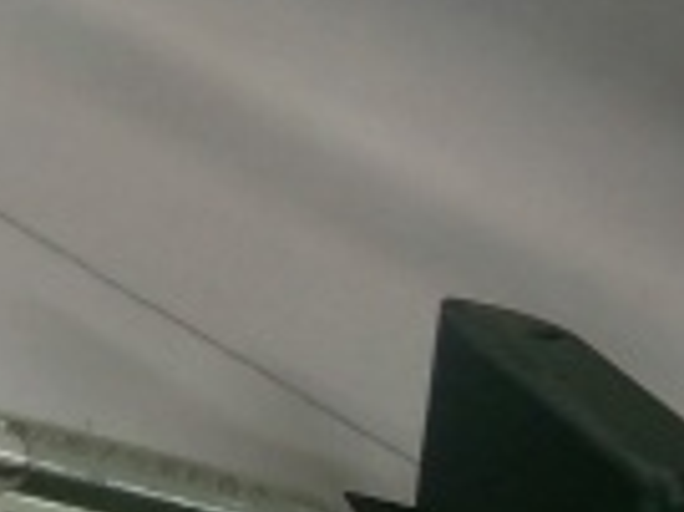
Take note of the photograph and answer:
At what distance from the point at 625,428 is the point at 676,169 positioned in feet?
0.226

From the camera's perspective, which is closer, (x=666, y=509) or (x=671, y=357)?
(x=666, y=509)

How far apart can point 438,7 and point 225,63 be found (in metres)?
0.028

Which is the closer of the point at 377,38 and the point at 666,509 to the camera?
the point at 666,509

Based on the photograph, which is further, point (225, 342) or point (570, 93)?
point (570, 93)

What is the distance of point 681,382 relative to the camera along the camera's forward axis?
13.3 cm

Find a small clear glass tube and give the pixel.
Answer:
(134, 504)

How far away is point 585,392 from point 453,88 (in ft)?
0.208

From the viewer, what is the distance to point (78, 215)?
12.6cm

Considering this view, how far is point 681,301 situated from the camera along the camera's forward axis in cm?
13.7

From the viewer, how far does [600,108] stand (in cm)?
14.5

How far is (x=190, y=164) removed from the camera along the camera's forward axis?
13.2 cm

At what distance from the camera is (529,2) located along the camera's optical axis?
0.149 m

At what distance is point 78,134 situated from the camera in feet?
0.427

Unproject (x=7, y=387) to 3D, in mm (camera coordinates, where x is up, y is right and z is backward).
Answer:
(-14, -37, -117)

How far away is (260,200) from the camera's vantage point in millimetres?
132

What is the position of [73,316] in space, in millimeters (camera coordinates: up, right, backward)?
(-7, -30, -121)
